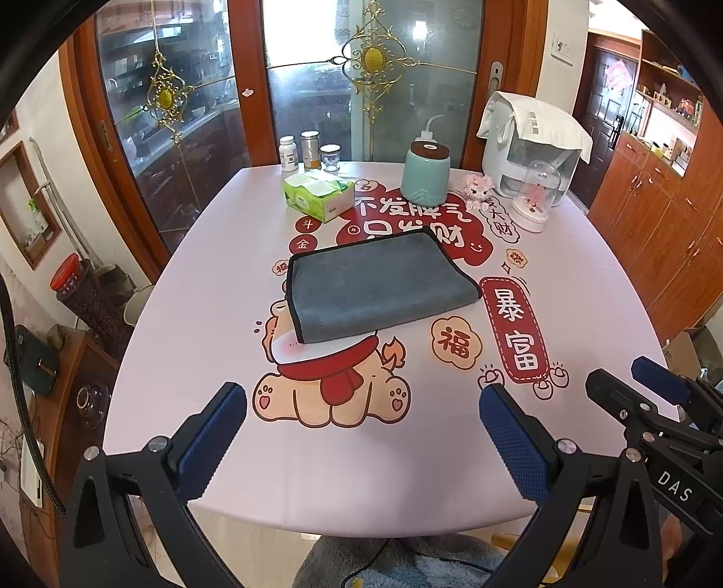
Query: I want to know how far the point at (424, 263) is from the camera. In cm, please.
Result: roughly 48.3 cm
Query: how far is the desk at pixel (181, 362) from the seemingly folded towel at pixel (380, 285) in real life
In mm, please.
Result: roughly 348 mm
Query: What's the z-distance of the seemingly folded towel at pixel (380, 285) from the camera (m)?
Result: roughly 0.450 m
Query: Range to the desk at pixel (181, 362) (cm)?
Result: roughly 36.9 cm
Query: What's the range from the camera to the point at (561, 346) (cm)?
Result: roughly 38.7 cm
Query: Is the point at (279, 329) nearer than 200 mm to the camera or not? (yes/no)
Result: no
